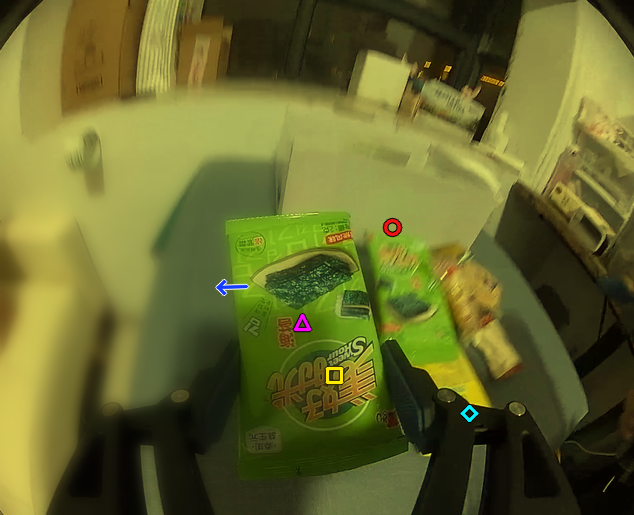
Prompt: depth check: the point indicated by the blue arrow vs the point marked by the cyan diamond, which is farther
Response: The point indicated by the blue arrow.

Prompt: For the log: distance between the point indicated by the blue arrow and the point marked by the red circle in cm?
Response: 21.1 centimetres.

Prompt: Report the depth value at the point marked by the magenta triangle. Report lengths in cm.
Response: 11.2 centimetres.

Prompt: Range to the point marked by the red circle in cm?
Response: 30.6 centimetres.

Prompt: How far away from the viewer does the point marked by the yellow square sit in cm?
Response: 10.1 centimetres.

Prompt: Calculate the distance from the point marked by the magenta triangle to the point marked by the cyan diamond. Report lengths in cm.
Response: 7.9 centimetres.

